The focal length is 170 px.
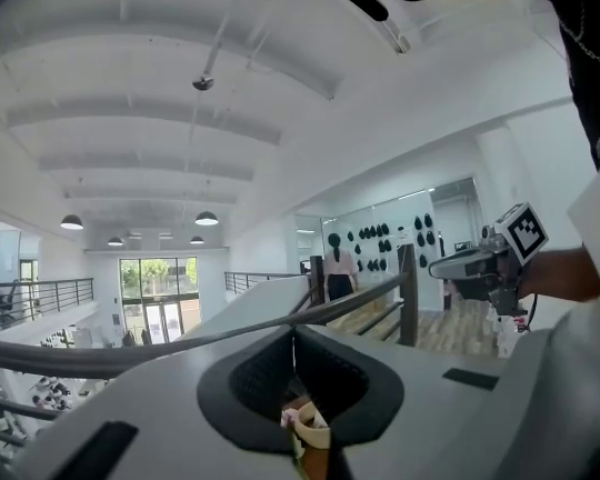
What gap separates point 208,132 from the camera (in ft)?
8.509

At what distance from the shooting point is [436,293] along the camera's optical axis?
2.595m

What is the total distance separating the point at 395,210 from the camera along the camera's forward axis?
3.288 meters

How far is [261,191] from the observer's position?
3.840 metres

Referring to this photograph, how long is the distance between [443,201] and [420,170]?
1.460m

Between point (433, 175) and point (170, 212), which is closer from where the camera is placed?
point (433, 175)

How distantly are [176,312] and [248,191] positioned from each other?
589.4 cm

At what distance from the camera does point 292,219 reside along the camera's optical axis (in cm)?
374.5

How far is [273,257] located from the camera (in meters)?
3.839

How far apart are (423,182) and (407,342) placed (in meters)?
2.674

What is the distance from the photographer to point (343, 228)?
430.8 centimetres

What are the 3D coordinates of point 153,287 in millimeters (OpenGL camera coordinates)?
(-5727, -1850, -5132)

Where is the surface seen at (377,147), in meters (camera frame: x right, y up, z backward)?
(0.862, 1.029, -1.655)

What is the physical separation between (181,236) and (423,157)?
23.001 ft

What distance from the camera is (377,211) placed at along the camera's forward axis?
3608 millimetres

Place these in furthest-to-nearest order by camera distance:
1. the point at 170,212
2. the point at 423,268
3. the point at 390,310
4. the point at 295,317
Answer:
the point at 170,212, the point at 423,268, the point at 390,310, the point at 295,317

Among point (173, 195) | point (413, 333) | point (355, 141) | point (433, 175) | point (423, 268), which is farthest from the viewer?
point (173, 195)

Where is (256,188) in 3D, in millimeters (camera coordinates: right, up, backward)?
(-1111, 1329, -4101)

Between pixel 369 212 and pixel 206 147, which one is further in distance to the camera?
pixel 369 212

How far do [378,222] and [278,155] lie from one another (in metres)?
2.614

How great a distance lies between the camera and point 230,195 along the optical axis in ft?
16.611

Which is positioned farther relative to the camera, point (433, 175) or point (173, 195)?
point (173, 195)

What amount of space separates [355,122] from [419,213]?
2148 mm
